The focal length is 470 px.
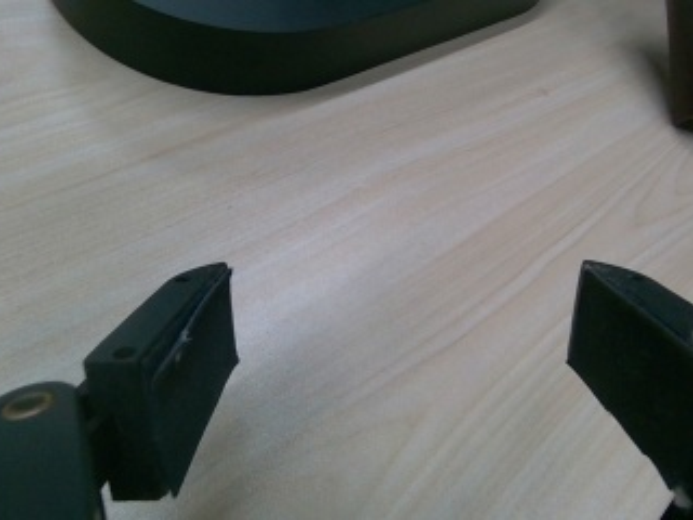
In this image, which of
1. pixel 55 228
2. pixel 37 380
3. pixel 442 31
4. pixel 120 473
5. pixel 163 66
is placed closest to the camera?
pixel 120 473

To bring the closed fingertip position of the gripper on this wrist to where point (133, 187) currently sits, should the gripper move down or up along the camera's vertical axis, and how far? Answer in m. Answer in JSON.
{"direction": "up", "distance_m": 0.031}

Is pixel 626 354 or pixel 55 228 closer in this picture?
pixel 626 354

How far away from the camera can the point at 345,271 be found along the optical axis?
160 millimetres

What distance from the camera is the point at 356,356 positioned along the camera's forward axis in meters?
0.147

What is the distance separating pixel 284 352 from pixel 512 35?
0.716 feet

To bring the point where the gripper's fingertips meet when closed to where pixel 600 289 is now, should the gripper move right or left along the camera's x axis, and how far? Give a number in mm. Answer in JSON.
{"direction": "right", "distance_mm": 34}

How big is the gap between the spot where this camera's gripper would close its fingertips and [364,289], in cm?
4.6

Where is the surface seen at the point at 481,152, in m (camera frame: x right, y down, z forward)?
(0.060, -0.047, 0.205)

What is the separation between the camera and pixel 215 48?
16.4 cm

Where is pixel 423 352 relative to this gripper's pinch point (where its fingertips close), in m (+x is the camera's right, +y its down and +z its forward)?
(0.013, 0.022, 0.040)

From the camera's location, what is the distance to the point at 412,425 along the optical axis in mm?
140

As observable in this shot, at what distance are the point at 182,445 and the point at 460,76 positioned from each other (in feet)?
0.685

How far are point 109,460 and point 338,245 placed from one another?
10.9cm

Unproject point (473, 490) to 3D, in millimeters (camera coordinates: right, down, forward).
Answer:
(37, 67, 135)

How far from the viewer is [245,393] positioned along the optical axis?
134 mm

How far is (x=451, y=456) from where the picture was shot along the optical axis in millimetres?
139

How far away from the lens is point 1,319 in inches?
5.03

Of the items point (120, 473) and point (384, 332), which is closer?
point (120, 473)

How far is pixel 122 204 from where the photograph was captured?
0.499ft

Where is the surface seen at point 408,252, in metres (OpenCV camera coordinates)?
(0.022, -0.003, 0.170)

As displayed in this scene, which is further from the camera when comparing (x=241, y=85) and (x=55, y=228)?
(x=241, y=85)

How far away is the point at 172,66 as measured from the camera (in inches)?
6.75

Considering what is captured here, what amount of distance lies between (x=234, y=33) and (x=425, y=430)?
0.144m

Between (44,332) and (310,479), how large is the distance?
0.083 m

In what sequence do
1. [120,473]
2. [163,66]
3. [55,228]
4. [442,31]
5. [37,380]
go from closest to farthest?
[120,473] < [37,380] < [55,228] < [163,66] < [442,31]

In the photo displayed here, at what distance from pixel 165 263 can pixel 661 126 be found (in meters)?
0.260
